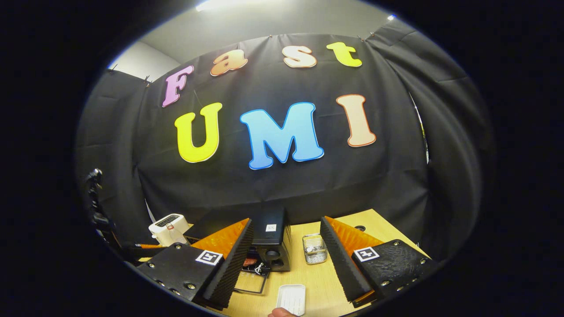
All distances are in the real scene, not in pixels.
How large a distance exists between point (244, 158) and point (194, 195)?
0.372 meters

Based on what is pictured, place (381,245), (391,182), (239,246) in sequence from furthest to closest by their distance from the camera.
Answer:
(391,182), (239,246), (381,245)

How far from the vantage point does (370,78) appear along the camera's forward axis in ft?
1.792

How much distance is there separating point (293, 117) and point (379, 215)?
26.28 inches

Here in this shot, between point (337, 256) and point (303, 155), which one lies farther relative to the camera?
point (303, 155)

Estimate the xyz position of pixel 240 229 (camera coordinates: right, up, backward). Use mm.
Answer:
(-40, -73, -116)

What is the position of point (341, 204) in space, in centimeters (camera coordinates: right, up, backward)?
(28.4, -23.7, -61.1)

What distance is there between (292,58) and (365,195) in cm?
91.0

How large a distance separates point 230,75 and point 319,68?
0.473 m

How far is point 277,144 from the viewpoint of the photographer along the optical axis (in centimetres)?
60.8

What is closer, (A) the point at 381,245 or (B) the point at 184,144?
(A) the point at 381,245

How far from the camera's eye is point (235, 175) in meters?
0.630

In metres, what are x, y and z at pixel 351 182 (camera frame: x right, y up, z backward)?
(0.324, -0.113, -0.601)

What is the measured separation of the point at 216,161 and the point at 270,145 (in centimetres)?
27.8

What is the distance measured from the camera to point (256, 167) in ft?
2.043

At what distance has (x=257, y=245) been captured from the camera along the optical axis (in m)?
0.288

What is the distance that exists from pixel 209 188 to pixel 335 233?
26.93 inches

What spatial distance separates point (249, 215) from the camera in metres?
0.462

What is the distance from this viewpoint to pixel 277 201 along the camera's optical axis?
63.0 cm

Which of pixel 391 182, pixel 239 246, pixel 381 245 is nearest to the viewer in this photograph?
pixel 381 245

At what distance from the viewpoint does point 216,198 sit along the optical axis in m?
0.639

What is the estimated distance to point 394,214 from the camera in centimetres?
55.1

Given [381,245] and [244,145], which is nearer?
[381,245]
